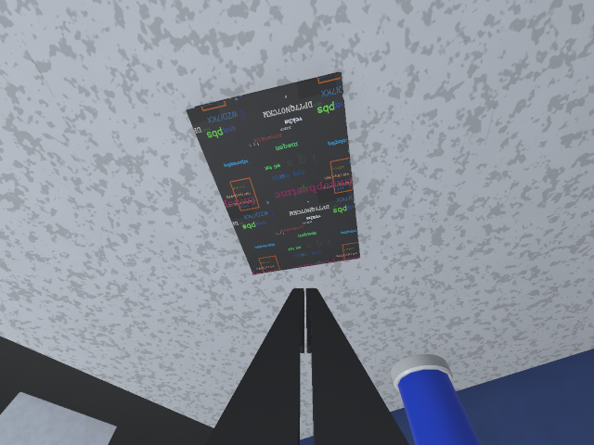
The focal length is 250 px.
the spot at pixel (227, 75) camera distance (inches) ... 7.7
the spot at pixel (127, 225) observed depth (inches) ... 10.6
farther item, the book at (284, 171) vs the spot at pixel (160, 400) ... spot at pixel (160, 400)
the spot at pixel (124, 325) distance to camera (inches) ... 14.1
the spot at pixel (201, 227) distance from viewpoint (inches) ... 10.6
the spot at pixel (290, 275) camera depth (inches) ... 12.1
